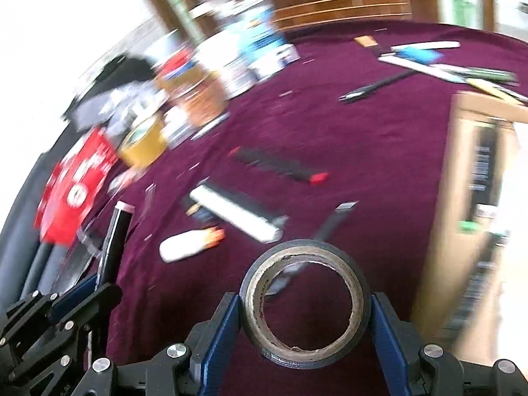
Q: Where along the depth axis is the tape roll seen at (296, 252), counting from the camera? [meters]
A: ~0.119 m
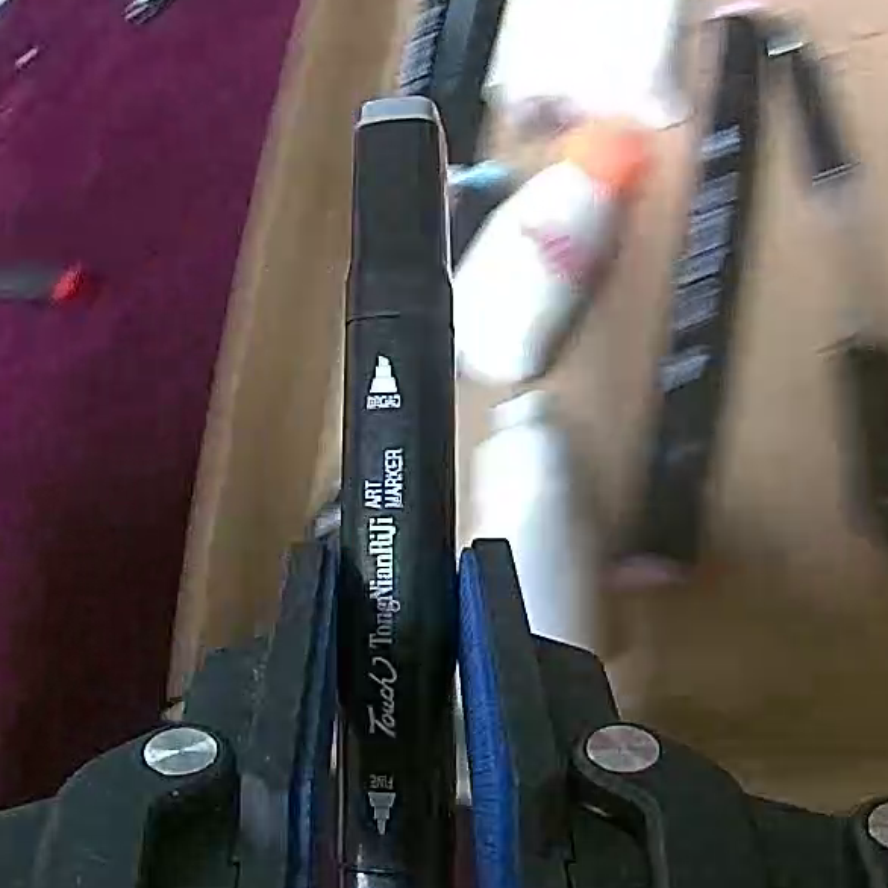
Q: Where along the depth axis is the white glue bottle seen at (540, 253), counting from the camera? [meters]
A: ~0.218 m
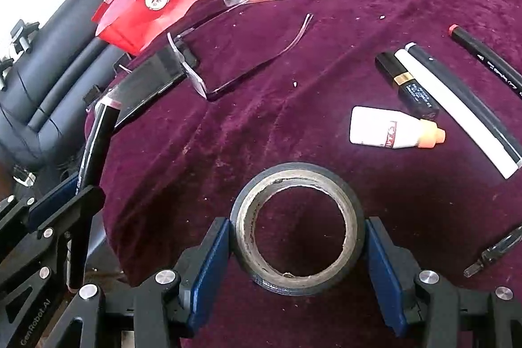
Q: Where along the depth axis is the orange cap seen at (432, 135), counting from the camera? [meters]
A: ~0.176 m
